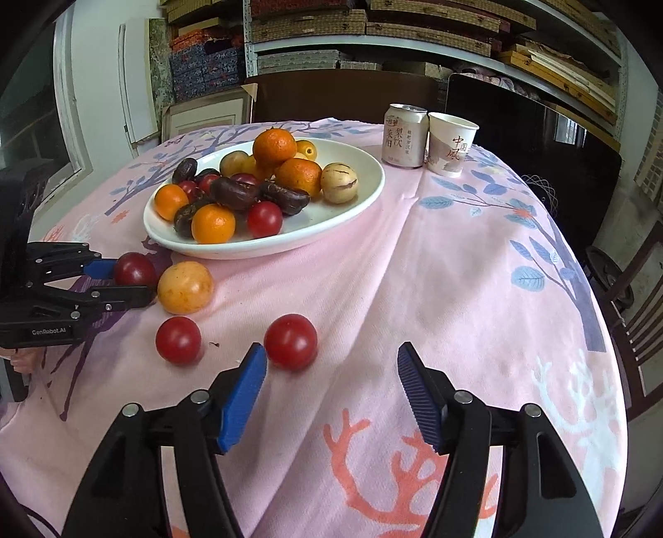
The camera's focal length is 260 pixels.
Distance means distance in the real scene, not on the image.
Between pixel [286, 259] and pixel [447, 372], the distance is 0.142 m.
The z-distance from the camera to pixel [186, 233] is 0.198 m.
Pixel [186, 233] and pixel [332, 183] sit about 0.139 m from each other.
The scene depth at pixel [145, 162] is 0.422 m.
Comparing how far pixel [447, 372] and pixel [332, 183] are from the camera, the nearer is pixel [447, 372].
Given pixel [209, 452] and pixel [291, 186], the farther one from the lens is pixel [291, 186].
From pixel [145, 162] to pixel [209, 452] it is 0.634 m.
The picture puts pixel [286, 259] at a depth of 0.199 m.
